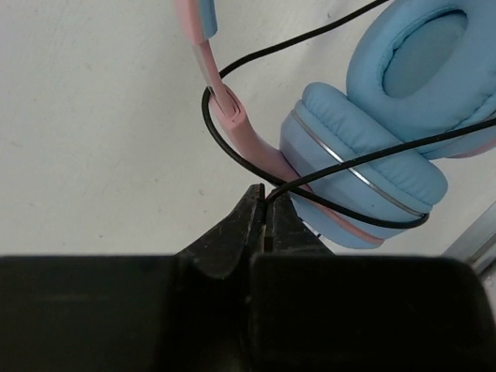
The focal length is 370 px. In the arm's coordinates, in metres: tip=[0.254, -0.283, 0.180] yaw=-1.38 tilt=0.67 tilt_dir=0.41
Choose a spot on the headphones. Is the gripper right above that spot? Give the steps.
Headphones: pixel (449, 73)
Where the gripper would land: (312, 130)
Offset right in the picture ≈ 0.069 m
Offset up in the picture ≈ 0.049 m
Picture right, in the arm's axes = (cos(yaw), sin(yaw)) = (cos(-1.38), sin(-1.38)) = (0.190, -0.982)
Picture up, in the arm's axes = (-sin(yaw), cos(yaw)) = (0.982, 0.190)
Move = offset right × picture right + offset up × picture up = 0.069 × (0.190, -0.982) + 0.049 × (0.982, 0.190) = (0.061, -0.058) m
Target = tip + move = (0.254, -0.283) + (0.061, -0.058) = (0.315, -0.341) m
Distance to move = √(0.061² + (-0.058)²) = 0.084 m
Lined up (within 0.02 m)? 0.084 ≥ 0.02, so no
